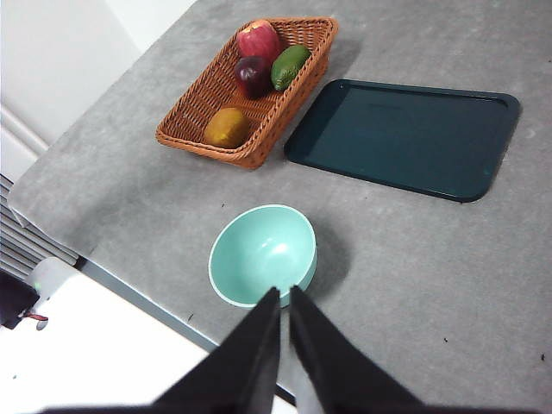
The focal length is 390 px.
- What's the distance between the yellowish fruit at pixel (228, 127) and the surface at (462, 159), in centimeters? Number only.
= 30.6
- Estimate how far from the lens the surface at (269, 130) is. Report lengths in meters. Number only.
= 0.520
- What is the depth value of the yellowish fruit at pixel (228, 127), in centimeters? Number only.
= 55.0
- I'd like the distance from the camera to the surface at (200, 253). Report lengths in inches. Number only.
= 19.9
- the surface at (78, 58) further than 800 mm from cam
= Yes.
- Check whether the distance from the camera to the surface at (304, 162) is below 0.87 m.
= Yes.
